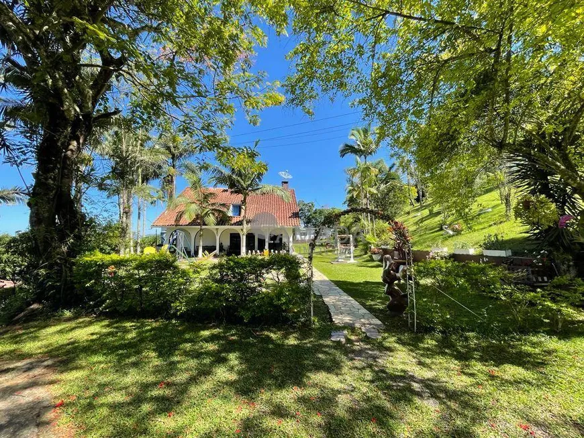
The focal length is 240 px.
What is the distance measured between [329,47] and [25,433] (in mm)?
7380

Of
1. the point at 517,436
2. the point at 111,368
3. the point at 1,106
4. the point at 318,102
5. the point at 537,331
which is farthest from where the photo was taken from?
the point at 1,106

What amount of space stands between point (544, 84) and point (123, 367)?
29.1 feet

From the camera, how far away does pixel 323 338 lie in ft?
14.6

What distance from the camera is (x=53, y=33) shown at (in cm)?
436

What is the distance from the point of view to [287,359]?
3.64 metres

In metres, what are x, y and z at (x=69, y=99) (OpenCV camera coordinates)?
(-4.78, -2.57, 5.05)

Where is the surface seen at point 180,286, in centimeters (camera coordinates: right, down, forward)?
(-242, 146, 513)

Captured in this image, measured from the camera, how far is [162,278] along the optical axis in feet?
16.9

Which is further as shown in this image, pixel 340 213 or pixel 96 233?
pixel 96 233

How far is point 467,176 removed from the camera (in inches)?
275

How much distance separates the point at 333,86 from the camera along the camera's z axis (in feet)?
19.3

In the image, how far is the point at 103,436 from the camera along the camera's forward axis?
2.20m

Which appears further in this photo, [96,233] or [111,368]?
[96,233]

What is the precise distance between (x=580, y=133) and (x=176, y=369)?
999 cm

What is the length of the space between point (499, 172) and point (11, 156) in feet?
47.5

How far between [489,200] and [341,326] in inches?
954

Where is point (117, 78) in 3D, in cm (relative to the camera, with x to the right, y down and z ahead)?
(-457, -369, 615)

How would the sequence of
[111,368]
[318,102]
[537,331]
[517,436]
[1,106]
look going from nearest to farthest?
[517,436], [111,368], [537,331], [318,102], [1,106]

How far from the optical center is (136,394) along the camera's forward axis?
9.11ft

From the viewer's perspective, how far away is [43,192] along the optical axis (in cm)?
541

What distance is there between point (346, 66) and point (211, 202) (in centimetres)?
1665

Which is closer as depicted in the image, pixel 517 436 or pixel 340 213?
pixel 517 436
